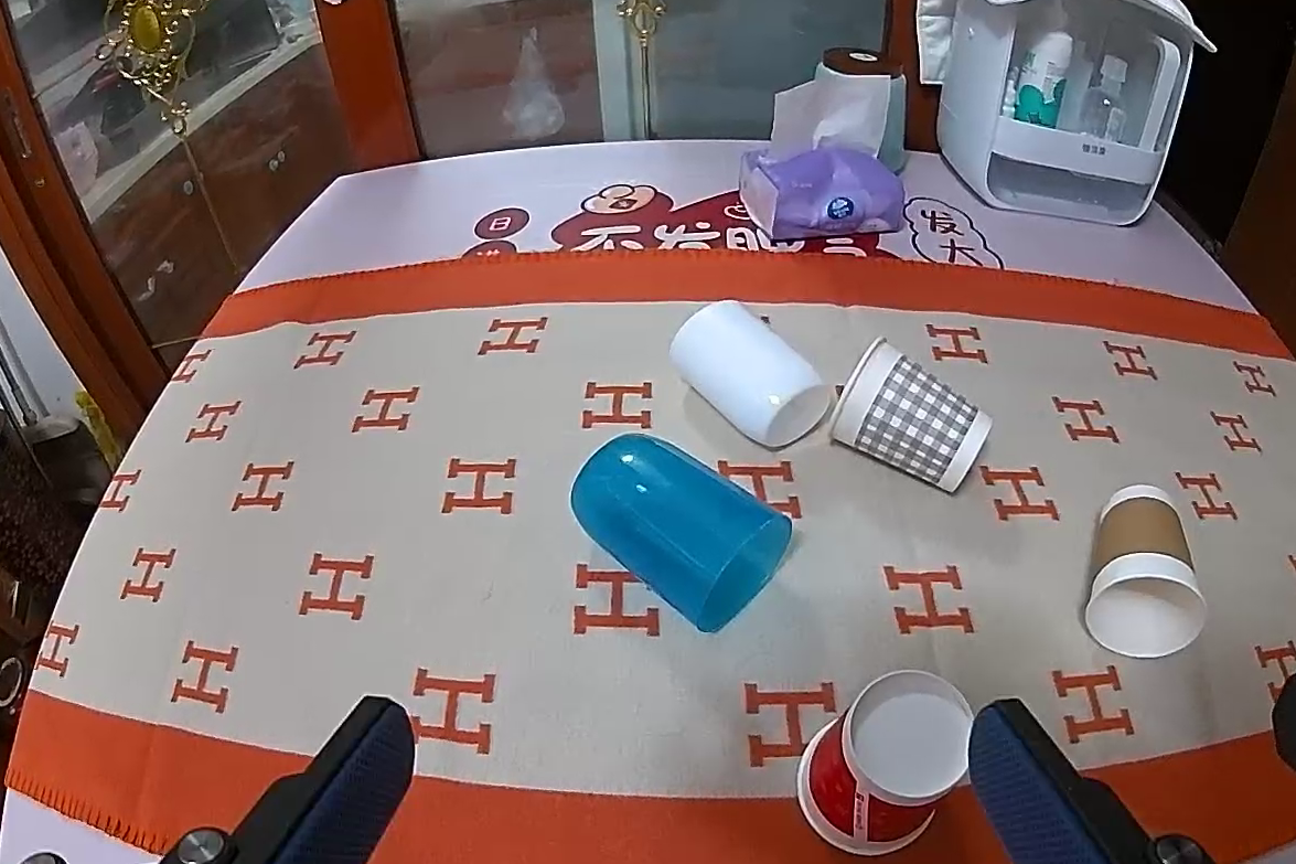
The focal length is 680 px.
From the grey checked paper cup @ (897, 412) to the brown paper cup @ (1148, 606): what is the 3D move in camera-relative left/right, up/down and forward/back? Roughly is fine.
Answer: Right 14 cm; down 11 cm; back 6 cm.
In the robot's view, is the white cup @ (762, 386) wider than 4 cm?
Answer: Yes.
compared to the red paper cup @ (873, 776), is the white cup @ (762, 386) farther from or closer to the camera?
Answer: Farther.
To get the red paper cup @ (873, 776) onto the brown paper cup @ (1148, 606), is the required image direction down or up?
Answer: Up.
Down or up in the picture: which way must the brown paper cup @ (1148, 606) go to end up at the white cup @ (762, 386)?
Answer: Up.
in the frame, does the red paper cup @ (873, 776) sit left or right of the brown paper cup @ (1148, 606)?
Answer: Left.
